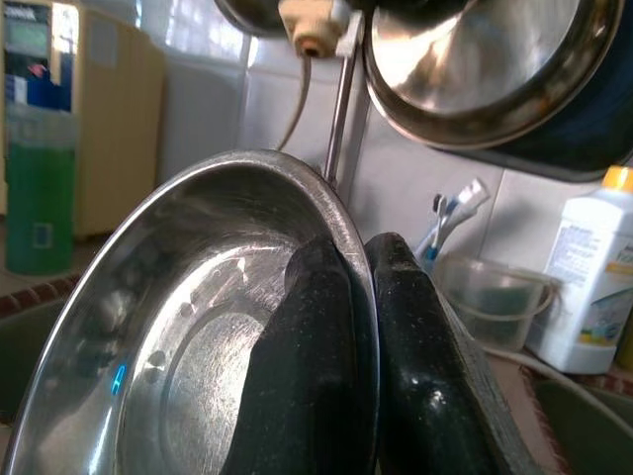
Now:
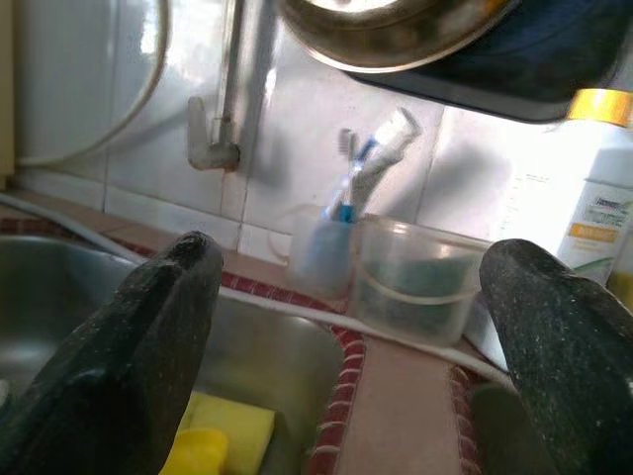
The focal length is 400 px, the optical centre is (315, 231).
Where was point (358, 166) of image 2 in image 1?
[444, 220]
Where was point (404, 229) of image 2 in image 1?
[481, 266]
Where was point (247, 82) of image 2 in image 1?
[346, 148]
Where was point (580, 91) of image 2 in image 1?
[609, 166]
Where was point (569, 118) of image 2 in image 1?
[602, 185]
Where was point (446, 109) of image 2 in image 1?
[505, 172]
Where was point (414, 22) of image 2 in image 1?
[486, 118]
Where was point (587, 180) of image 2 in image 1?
[616, 234]
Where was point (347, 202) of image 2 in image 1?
[434, 245]
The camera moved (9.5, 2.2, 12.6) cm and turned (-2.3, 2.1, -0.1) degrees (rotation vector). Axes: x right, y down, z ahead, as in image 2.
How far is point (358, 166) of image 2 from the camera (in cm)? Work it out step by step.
Match in image 1: (444, 220)
Lens distortion: small
With the camera's turn undone = (444, 220) rotated by (2.3, -2.1, 0.1) degrees = (428, 204)
Parallax in x = 428 - 358 = 70 px
Pixels from centre = 428 - 315 = 113 px
Depth = (focal length × move right - pixels from centre × move ahead) / parallax = (400 × 9.5 - 113 × 12.6) / 70 = (3800 - 1423.8) / 70 = 2376.2 / 70 = 33.9 cm
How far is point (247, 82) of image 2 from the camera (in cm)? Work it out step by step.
Match in image 1: (346, 148)
Lens distortion: small
With the camera's turn undone = (346, 148) rotated by (2.3, -2.1, 0.1) degrees = (332, 131)
Parallax in x = 332 - 247 = 85 px
Pixels from centre = 332 - 315 = 17 px
Depth = (focal length × move right - pixels from centre × move ahead) / parallax = (400 × 9.5 - 17 × 12.6) / 85 = (3800 - 214.2) / 85 = 3585.8 / 85 = 42.2 cm
